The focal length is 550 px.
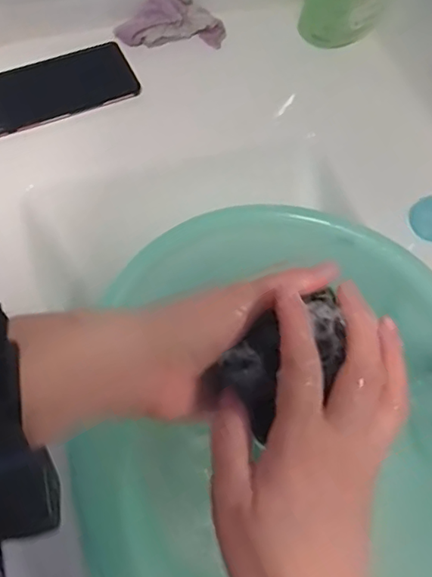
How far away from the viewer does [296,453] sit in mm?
284

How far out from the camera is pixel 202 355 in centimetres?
31.6

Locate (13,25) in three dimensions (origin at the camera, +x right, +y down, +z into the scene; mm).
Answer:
(-228, -294, 559)

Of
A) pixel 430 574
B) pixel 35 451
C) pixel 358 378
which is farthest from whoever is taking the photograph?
pixel 430 574

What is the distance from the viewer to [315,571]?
27.6cm

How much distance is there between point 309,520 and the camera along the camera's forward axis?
0.918 feet

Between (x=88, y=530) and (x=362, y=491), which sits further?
(x=88, y=530)

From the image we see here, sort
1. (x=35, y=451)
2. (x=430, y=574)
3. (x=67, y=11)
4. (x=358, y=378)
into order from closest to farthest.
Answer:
(x=35, y=451) → (x=358, y=378) → (x=430, y=574) → (x=67, y=11)

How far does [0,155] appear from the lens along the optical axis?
52.5 centimetres

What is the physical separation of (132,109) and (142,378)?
36.2cm

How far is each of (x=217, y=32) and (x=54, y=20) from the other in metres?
0.19

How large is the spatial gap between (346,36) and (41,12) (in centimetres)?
36.4

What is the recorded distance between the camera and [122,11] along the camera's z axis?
1.957ft

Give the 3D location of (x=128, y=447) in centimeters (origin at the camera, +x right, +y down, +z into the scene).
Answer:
(-8.2, 14.1, 53.0)

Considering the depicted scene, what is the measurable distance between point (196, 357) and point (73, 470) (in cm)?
20.6

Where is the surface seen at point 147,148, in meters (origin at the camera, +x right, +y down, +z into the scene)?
(-0.074, -0.151, 0.572)

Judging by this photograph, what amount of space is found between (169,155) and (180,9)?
17.9cm

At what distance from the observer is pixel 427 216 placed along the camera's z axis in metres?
0.55

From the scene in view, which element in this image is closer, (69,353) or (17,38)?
(69,353)

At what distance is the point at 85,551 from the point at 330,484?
0.24 m

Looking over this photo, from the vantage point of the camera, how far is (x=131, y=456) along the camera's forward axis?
530 mm

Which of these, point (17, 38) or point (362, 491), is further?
point (17, 38)

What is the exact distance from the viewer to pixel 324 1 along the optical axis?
605 millimetres
